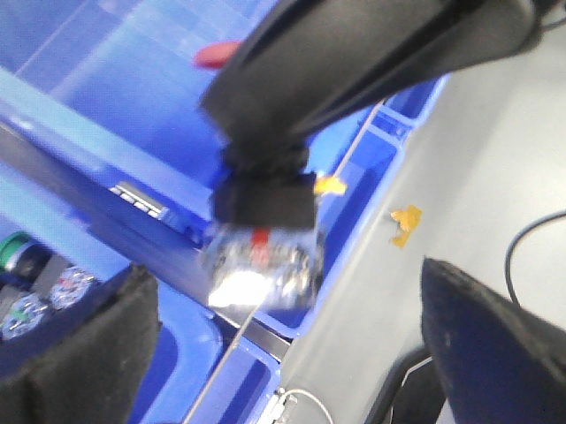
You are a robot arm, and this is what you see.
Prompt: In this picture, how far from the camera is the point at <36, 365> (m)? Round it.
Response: 0.07m.

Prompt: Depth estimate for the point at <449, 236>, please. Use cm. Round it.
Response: 125cm.

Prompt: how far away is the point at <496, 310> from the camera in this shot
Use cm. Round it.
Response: 8cm.

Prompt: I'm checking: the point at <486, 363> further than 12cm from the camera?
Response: No.

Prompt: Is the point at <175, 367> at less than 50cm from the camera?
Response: Yes.

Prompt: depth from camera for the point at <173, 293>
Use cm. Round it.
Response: 21cm.

